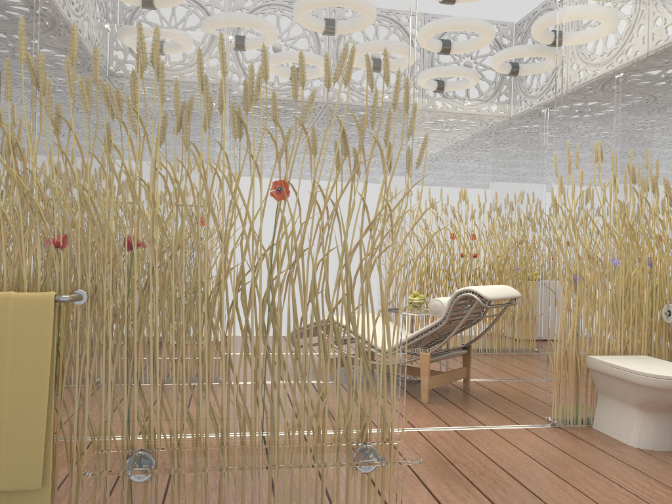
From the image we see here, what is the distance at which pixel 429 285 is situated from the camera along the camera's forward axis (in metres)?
5.94

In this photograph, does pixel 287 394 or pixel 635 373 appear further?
pixel 635 373

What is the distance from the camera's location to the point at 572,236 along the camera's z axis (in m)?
3.48

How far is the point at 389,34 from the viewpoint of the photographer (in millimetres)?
1985

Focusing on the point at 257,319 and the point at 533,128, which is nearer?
the point at 257,319

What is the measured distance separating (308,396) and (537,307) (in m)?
4.77

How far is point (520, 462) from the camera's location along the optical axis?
2.87 meters

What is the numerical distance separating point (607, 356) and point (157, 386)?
2.76 m

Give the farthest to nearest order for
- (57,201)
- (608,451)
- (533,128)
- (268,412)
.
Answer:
(533,128) → (608,451) → (268,412) → (57,201)

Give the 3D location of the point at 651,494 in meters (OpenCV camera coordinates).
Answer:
(1.36, 1.05, 2.52)

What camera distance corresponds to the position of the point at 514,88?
7457 mm

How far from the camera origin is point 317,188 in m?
1.94

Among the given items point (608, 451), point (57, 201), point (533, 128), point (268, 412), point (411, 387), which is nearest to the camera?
point (57, 201)

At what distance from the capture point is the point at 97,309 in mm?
1821

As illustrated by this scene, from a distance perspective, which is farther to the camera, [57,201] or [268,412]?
[268,412]

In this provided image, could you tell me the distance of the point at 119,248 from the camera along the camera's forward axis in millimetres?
1832

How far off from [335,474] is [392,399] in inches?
12.3

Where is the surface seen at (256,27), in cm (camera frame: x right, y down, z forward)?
(-26, -73, 190)

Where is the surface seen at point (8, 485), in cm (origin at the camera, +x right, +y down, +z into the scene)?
(-95, 68, 170)

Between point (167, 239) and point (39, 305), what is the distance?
0.41 meters

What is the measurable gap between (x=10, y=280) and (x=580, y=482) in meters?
2.46

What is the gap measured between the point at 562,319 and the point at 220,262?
7.79 ft

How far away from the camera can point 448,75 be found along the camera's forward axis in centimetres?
644
